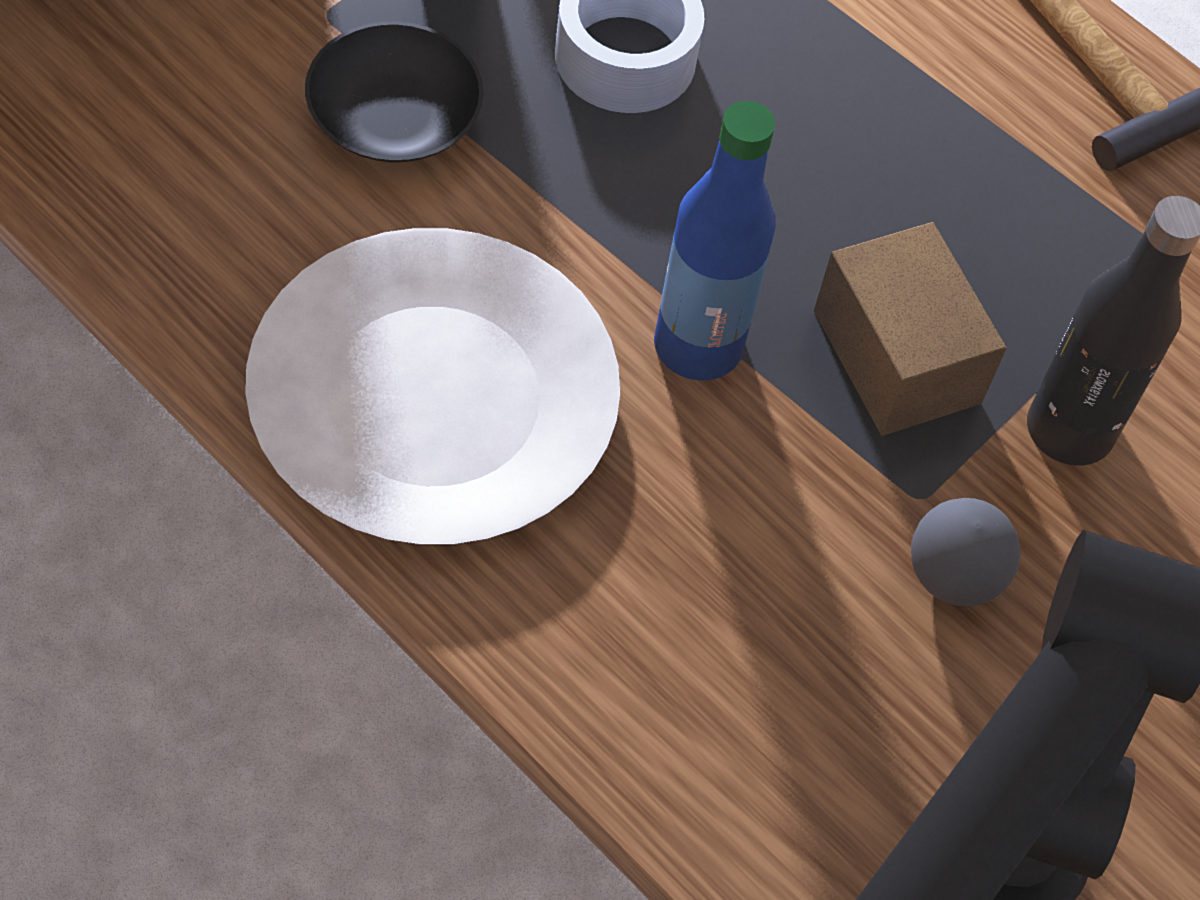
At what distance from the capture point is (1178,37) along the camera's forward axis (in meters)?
2.863

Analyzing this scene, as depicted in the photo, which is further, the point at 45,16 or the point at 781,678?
the point at 45,16

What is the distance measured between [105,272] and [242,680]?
0.912 meters

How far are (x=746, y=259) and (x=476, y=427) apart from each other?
21.0 centimetres

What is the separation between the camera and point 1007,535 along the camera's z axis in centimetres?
134.2

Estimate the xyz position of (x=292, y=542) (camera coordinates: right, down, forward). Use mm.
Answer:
(-331, 99, 2380)

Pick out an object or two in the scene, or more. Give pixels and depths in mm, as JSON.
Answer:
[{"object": "bottle", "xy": [1115, 341], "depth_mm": 1325}, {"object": "ball", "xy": [965, 552], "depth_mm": 1332}]

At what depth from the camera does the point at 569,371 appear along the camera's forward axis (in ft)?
4.702

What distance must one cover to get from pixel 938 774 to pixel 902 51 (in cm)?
56.4

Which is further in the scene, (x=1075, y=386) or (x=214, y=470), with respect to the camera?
(x=214, y=470)

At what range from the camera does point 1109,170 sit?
156.6 centimetres

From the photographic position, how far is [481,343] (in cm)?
144.7

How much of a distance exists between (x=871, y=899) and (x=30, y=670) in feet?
4.600

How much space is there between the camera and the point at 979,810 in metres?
1.075

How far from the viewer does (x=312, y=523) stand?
137.3 centimetres

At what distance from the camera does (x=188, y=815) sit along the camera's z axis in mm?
2214

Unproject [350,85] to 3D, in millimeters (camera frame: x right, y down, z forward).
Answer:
(-174, -254, 1544)

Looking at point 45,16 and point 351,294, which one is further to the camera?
point 45,16
